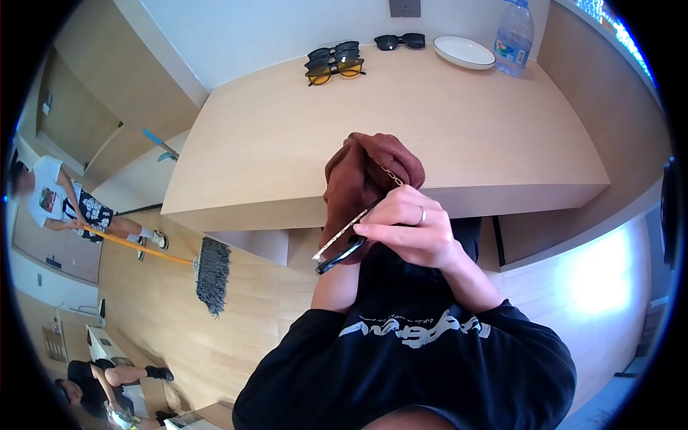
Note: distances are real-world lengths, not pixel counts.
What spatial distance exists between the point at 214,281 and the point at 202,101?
99.8 cm

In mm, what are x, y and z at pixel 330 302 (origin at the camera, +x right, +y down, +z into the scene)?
(-20, 149, 350)

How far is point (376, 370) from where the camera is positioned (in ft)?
0.621

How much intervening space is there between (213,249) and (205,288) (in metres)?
0.253

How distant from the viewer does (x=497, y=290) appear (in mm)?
295

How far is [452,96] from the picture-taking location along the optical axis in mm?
405

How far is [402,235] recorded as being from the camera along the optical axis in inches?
7.52

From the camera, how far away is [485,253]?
0.945 meters

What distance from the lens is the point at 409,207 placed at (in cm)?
20.2

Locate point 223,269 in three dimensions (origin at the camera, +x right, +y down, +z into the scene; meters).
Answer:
(-0.705, 0.331, 1.148)

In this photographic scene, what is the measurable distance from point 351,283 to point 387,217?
17.9 centimetres

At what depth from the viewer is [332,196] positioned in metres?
0.279

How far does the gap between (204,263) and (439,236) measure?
138.3 cm

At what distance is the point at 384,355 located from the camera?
212mm

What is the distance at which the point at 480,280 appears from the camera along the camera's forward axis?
27.8 cm

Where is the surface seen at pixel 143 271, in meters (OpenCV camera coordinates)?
(-1.689, 0.487, 1.238)

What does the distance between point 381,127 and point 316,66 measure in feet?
0.824
